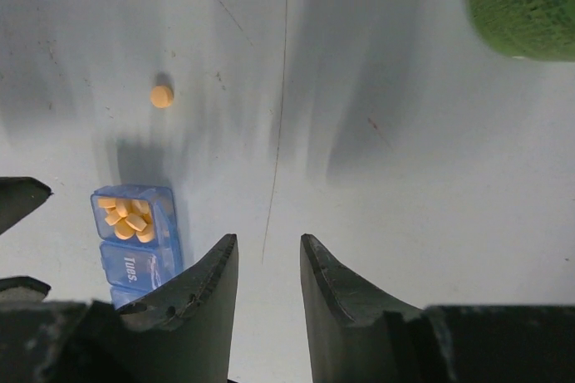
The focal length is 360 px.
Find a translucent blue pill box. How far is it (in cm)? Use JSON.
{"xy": [141, 259], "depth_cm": 18.9}
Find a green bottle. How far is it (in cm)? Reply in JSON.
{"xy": [538, 29], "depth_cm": 7.7}
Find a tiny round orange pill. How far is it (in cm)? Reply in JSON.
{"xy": [160, 93], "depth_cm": 16.9}
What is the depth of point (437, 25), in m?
0.13
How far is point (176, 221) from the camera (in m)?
0.20
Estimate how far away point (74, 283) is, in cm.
24.7
